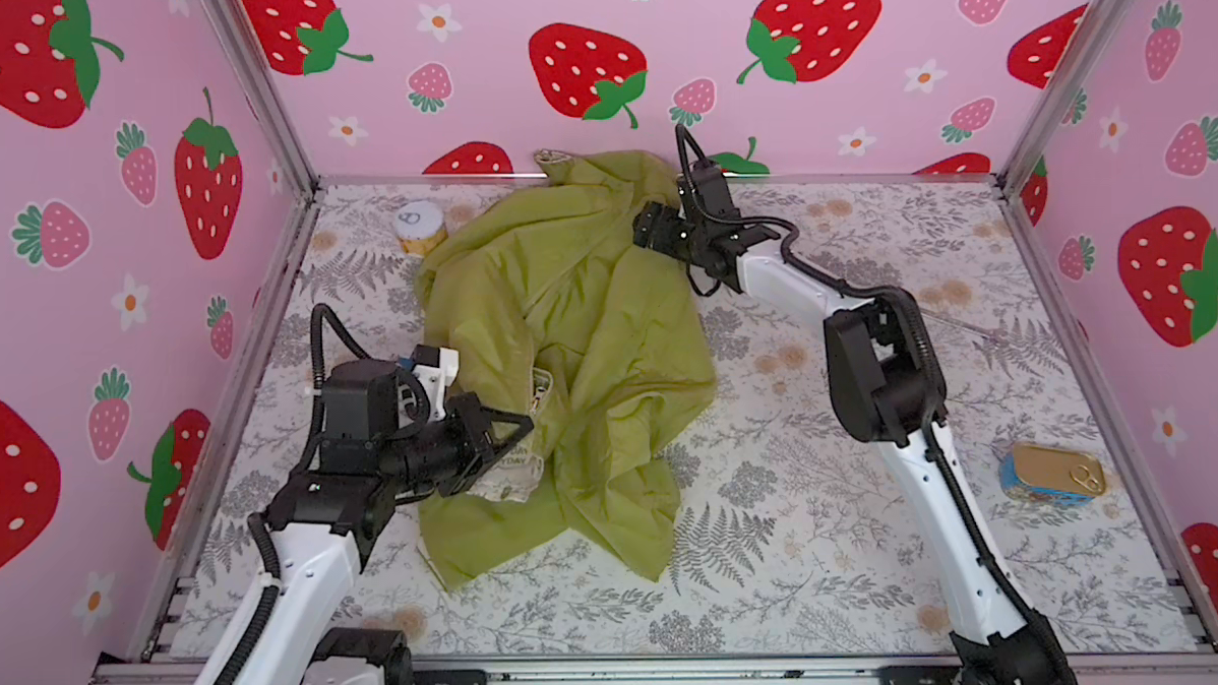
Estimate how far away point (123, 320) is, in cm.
82.6
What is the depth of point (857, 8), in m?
1.047
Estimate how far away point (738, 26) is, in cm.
106.2
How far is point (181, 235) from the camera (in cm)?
94.7
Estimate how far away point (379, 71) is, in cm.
111.5
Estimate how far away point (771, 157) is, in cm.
125.7
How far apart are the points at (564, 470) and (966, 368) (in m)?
0.567
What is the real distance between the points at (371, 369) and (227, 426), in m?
0.480
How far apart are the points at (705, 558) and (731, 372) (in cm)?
24.8
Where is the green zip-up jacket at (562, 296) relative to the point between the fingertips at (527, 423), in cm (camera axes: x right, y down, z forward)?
1.9, -12.2, 24.9
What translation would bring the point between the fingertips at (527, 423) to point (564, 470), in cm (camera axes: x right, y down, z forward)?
3.5, 7.3, 7.7
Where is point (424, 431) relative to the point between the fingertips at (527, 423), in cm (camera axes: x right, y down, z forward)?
-8.6, -1.4, -9.3
